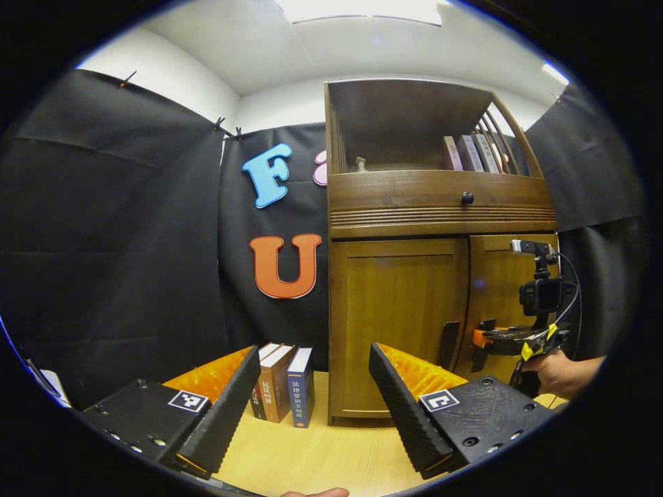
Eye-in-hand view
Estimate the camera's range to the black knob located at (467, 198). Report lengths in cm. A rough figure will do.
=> 36 centimetres
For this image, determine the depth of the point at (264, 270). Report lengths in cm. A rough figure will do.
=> 92 centimetres
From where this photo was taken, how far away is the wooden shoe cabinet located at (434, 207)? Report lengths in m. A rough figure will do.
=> 0.39 metres
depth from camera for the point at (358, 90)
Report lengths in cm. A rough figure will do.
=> 54 centimetres
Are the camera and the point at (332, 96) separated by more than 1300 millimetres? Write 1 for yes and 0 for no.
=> 0
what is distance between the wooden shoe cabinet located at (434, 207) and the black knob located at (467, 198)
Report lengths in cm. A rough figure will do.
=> 7 centimetres
